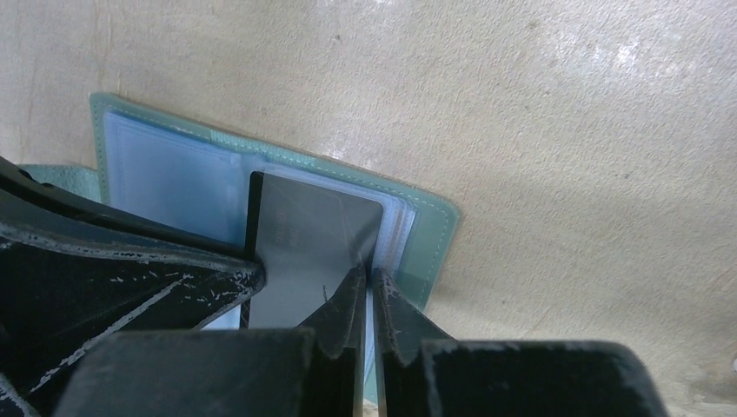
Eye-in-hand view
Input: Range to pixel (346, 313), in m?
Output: Approximately 0.094 m
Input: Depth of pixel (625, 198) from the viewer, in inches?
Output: Approximately 4.8 in
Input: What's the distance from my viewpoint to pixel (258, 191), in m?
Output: Approximately 0.153 m
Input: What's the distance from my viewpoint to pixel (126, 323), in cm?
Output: Approximately 11.8 cm
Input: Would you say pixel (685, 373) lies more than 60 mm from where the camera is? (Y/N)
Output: Y
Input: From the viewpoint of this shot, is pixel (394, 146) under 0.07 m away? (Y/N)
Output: N
